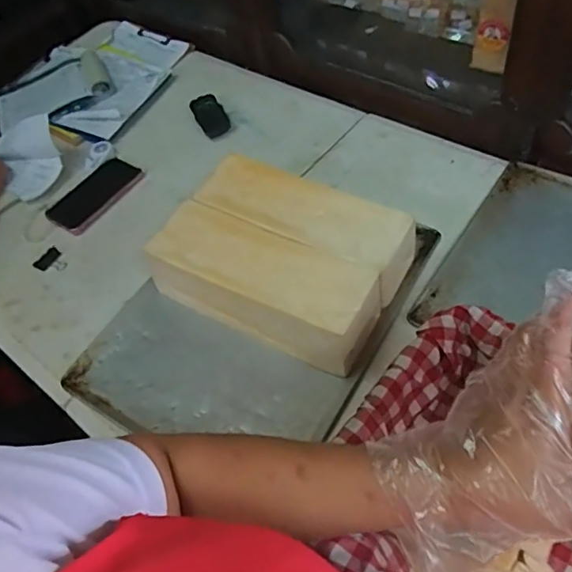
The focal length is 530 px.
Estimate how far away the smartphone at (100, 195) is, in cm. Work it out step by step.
Edges: (58, 226), (132, 165)
True span across the line of sight ≈ 16.1 cm
Apparent span = √((132 − 58)² + (226 − 165)²) = 96 px
Distance = focal length × true span / apparent span = 530 × 16.1 / 96 = 88.9 cm
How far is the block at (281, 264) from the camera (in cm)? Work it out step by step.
Edges: (181, 205), (388, 305)
True span across the line of sight ≈ 30.6 cm
Apparent span = √((388 − 181)² + (305 − 205)²) = 230 px
Distance = focal length × true span / apparent span = 530 × 30.6 / 230 = 70.5 cm
